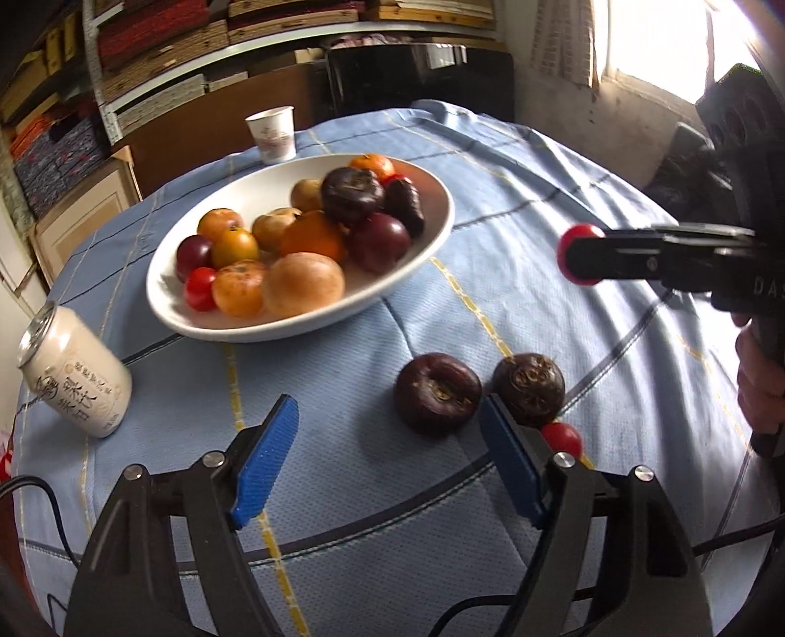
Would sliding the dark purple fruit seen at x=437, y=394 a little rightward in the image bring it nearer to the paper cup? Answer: No
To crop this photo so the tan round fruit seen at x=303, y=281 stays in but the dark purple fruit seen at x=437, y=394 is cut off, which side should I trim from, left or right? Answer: Right
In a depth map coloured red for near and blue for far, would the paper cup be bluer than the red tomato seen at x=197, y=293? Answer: Yes
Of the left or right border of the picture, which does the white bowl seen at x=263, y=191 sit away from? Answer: Right
